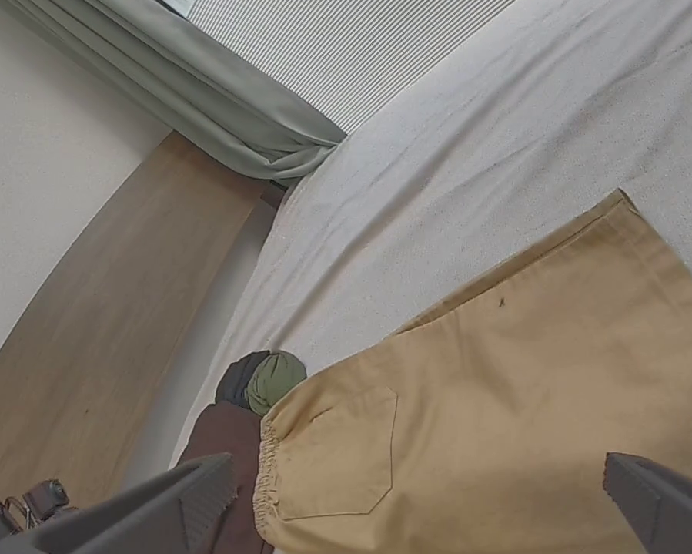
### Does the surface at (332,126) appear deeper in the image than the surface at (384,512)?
Yes.

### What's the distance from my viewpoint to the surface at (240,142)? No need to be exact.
1297 millimeters.

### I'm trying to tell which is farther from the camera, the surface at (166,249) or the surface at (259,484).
The surface at (166,249).

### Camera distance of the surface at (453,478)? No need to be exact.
244 millimeters.

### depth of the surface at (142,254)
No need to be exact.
1117 millimeters.

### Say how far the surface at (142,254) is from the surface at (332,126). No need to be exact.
732 millimeters.

